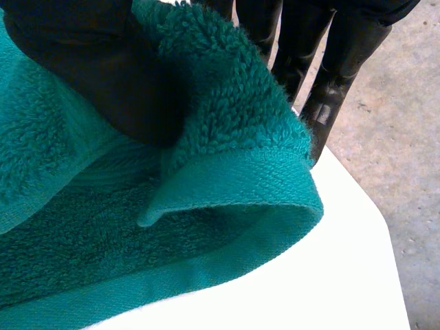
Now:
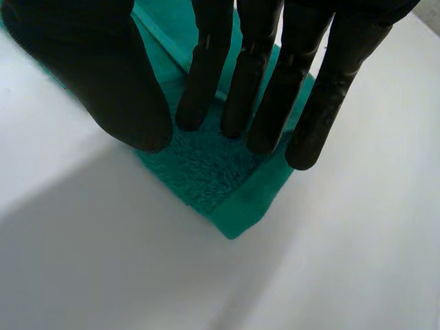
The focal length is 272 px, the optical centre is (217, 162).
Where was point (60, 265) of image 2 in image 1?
out of view
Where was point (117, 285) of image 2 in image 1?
out of view
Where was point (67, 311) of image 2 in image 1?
out of view
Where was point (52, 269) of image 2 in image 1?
out of view
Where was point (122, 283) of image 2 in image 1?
out of view
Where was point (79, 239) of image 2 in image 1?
out of view
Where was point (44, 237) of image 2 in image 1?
out of view
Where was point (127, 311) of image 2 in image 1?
out of view
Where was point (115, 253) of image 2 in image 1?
out of view
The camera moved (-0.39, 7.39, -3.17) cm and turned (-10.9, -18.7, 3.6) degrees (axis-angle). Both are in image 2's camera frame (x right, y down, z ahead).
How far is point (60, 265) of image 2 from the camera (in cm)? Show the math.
Same point in image 1: out of view, so can't triangulate
Depth by eye ≈ 11.6 cm
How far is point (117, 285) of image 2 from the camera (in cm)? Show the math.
Same point in image 1: out of view, so can't triangulate
Depth by eye ≈ 12.0 cm
